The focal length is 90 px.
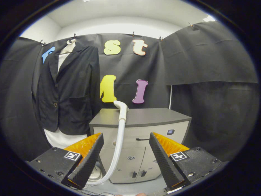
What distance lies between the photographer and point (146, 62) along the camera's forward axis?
0.94m

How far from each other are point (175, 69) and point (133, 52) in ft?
1.68

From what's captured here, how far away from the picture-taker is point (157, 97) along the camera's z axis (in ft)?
3.22

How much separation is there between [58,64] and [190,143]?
4.439 feet

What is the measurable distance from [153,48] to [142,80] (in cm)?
51.9

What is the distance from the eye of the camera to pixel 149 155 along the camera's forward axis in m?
0.40

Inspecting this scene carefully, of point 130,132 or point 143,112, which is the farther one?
point 143,112

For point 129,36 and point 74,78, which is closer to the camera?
point 74,78

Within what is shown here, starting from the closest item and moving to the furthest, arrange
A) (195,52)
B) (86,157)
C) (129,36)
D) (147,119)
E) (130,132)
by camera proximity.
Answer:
(86,157) → (130,132) → (147,119) → (195,52) → (129,36)

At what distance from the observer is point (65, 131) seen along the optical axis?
368mm

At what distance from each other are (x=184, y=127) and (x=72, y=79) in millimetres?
690

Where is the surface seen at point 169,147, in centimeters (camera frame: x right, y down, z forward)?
(4.8, 7.0, 8.5)

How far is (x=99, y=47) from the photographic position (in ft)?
2.74

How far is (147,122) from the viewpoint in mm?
381

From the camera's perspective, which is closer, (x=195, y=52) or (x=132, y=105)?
(x=195, y=52)

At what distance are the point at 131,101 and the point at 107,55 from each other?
2.136 feet

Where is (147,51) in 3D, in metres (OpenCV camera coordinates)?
(0.200, -0.641, 0.922)

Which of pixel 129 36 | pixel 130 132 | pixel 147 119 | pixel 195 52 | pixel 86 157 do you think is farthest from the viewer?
pixel 129 36

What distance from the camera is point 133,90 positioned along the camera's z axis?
3.113 feet

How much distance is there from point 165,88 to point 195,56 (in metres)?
0.55

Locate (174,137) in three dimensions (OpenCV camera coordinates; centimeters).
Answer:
(24.1, 24.5, 40.3)

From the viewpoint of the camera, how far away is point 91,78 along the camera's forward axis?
0.44 meters

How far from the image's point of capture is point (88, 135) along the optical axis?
16.47 inches
